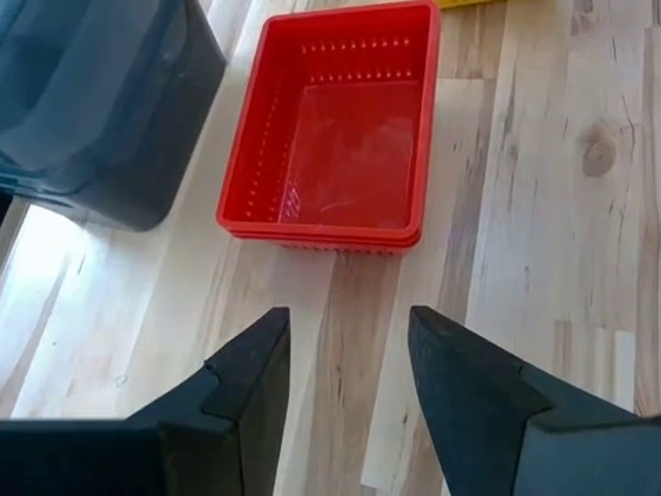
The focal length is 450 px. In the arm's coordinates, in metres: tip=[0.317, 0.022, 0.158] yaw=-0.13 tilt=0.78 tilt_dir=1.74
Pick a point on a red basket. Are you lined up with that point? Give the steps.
Red basket: pixel (325, 186)
Spot straight below the gripper: (414, 392)
Error right in the picture ~ -0.050 m
Error up in the picture ~ 0.141 m
Picture right, in the arm's axes = (cos(yaw), sin(yaw)) = (cos(-0.13), sin(-0.13)) = (0.992, -0.130)
Picture up, in the arm's axes = (-sin(yaw), cos(yaw)) = (0.130, 0.992)
Move = error right * picture right + error up * picture up = -0.050 * (0.992, -0.130) + 0.141 * (0.130, 0.992) = (-0.031, 0.146) m
Goal = tip + move = (0.317, 0.022) + (-0.031, 0.146) = (0.286, 0.168) m
Distance to move = sqrt((-0.031)**2 + 0.146**2) = 0.149 m
Lined up (within 0.02 m)? 0.149 >= 0.02, so no
